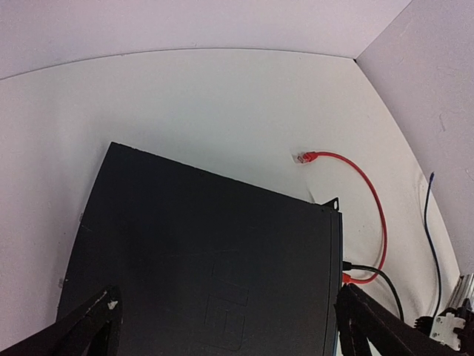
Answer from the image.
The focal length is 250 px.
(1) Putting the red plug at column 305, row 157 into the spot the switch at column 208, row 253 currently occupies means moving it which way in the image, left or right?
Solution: left
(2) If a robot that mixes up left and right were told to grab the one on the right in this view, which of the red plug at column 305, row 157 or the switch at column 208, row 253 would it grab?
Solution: the switch
